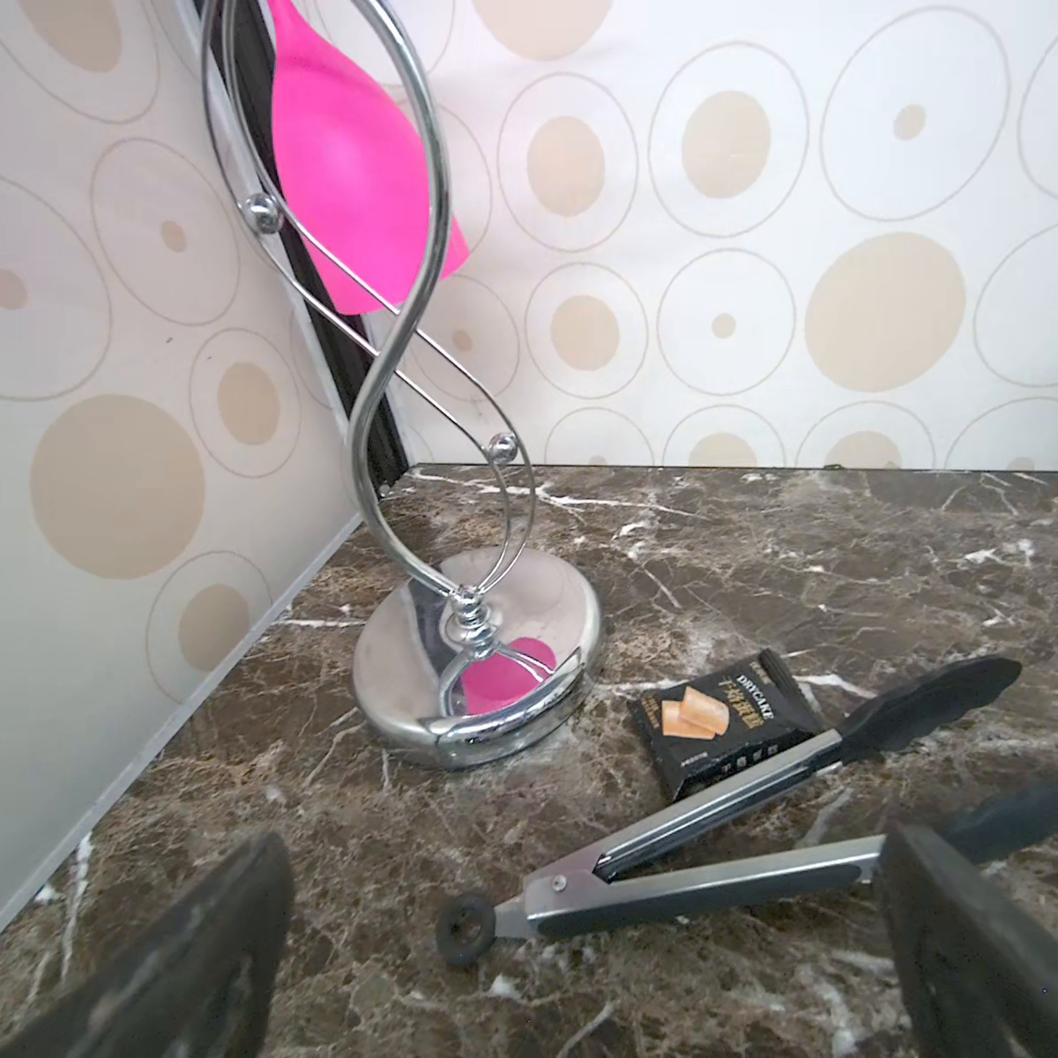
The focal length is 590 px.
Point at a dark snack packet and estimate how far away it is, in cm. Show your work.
Location: (725, 723)
Edges: (651, 751), (796, 683)
Span in the image = √((796 − 651)² + (751 − 683)²) = 160 px
Actual span ≈ 8.0 cm
Depth = focal length × actual span / span in the image = 590 × 8.0 / 160 = 29.5 cm
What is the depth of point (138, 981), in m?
0.06
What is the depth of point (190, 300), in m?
0.40
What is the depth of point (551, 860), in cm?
24.9
